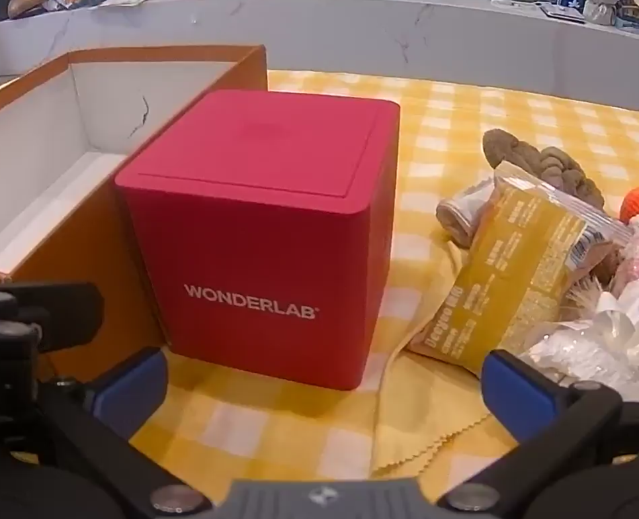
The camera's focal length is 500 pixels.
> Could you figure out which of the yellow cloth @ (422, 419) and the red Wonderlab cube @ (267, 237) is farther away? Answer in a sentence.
It's the yellow cloth.
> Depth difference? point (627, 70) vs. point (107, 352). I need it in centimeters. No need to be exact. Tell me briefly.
Close to 120 cm.
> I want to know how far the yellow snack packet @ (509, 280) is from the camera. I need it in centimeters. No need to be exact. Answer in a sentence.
It's 26 cm away.
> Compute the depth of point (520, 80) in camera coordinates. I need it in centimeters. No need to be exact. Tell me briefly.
About 161 cm from the camera.
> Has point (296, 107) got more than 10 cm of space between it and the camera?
Yes
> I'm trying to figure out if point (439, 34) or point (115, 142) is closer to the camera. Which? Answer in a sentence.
Point (115, 142) is closer.
